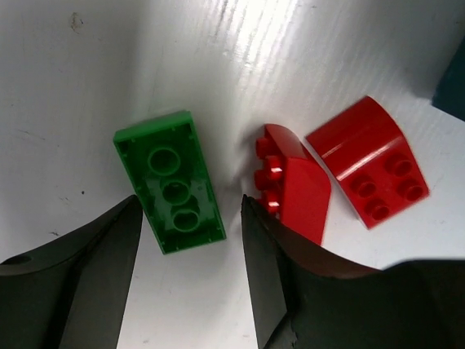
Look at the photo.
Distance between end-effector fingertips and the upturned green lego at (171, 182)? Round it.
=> 2 centimetres
